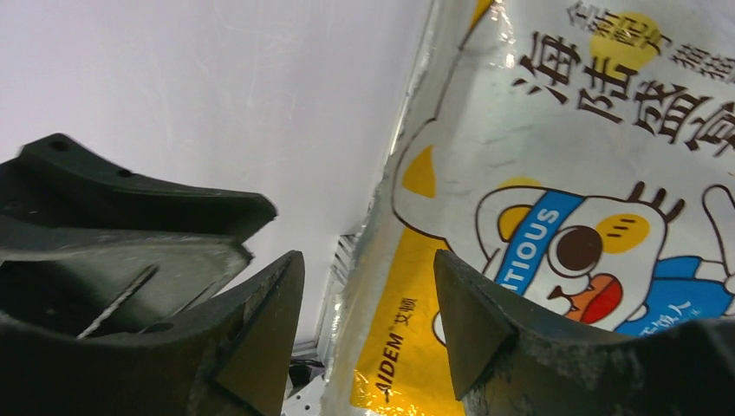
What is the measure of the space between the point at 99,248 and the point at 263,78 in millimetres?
457

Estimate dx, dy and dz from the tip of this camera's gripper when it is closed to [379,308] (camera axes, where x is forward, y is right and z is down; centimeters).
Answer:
(3.4, 0.5, 2.9)

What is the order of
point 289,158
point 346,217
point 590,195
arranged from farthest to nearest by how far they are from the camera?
point 346,217 → point 289,158 → point 590,195

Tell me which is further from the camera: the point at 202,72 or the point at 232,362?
the point at 202,72

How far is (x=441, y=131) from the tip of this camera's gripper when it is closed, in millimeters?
64

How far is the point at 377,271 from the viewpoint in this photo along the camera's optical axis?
0.590ft

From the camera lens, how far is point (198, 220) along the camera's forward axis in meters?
0.170

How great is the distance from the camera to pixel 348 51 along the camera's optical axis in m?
0.578

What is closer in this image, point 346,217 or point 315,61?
point 315,61

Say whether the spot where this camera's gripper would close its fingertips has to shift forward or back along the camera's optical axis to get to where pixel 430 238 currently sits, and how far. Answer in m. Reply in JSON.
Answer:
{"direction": "forward", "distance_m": 0.034}

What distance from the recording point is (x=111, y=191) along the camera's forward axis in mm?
168

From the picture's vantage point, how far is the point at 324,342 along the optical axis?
809mm

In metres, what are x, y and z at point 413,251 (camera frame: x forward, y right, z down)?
(0.181, 0.021, 0.019)

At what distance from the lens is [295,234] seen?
0.699 metres

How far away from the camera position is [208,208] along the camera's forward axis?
167 mm

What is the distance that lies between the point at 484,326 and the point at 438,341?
110 millimetres

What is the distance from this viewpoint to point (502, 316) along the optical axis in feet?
0.263

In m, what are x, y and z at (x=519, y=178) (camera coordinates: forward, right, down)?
(0.173, 0.069, -0.016)

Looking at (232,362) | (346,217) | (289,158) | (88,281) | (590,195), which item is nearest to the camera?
(232,362)

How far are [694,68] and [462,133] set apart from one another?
0.297 ft

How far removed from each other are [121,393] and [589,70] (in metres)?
0.178

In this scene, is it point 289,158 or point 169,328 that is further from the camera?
point 289,158

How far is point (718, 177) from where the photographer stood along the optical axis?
6.24 inches

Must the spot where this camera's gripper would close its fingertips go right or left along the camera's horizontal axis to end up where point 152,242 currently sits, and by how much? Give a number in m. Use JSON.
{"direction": "left", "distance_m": 0.077}

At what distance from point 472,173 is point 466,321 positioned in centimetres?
9.0

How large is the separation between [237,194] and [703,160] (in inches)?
7.88

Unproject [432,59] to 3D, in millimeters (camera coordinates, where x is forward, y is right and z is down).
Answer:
(152, 25, -62)
